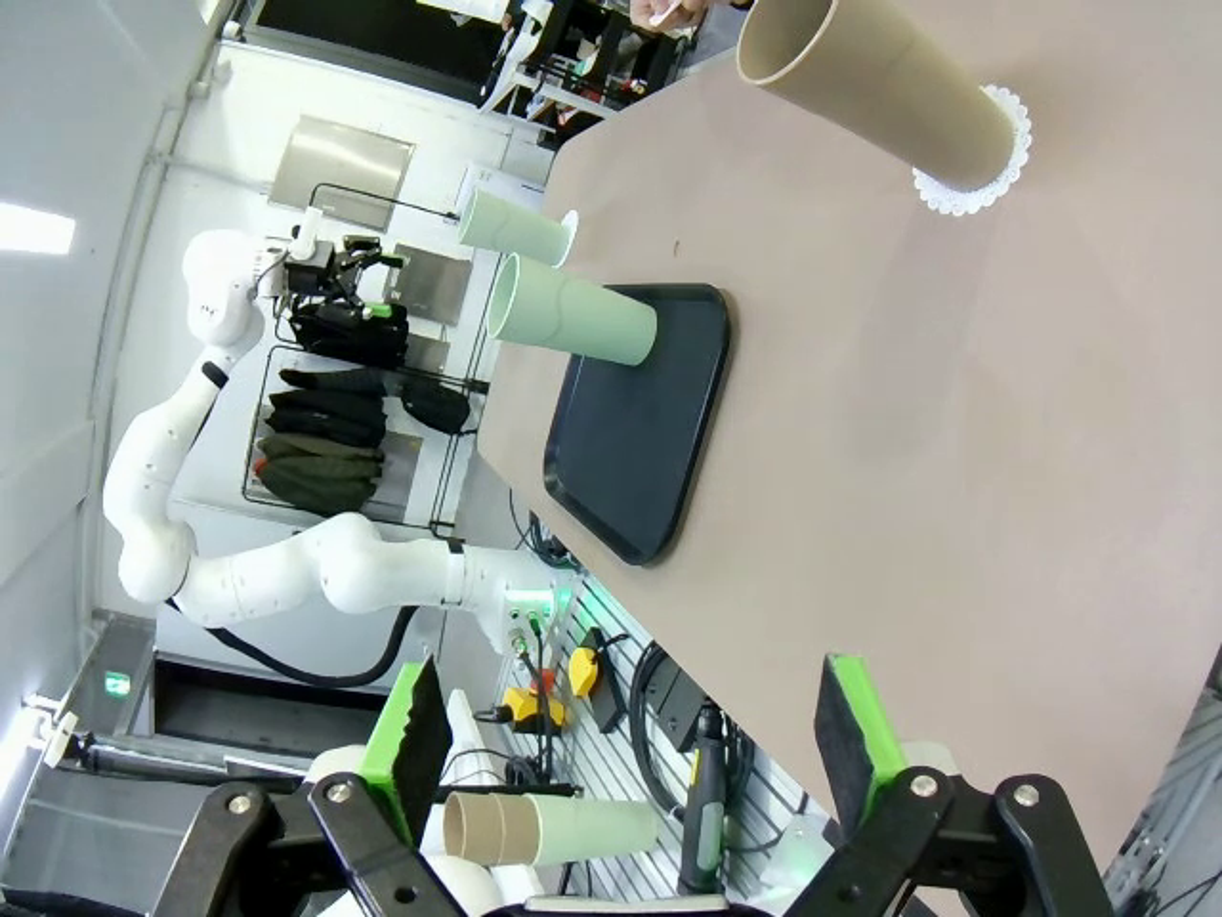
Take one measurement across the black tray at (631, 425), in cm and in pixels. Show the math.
Real size ≈ 26.5 cm
Edges: (597, 535), (670, 284)
Size in pixels = √((670 - 597)² + (535 - 284)²) = 261 px
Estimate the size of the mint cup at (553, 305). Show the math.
Real size ≈ 17.0 cm
Edges: (493, 294), (656, 326)
Size in pixels = √((656 - 493)² + (326 - 294)²) = 166 px
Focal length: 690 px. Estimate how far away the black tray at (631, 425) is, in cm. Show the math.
Depth = focal length · real size / size in pixels = 690 · 26.5 / 261 = 70.1 cm
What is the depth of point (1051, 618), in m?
0.285
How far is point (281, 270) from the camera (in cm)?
87.1
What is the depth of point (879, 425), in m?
0.413
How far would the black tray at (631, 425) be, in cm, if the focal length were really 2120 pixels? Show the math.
Depth = focal length · real size / size in pixels = 2120 · 26.5 / 261 = 215.2 cm
